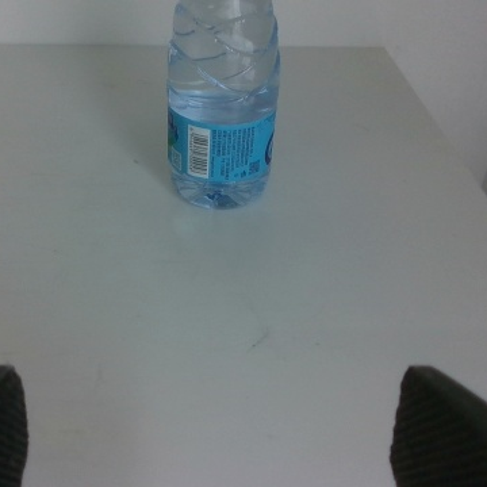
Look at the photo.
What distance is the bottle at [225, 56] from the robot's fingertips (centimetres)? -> approx. 24.1 cm
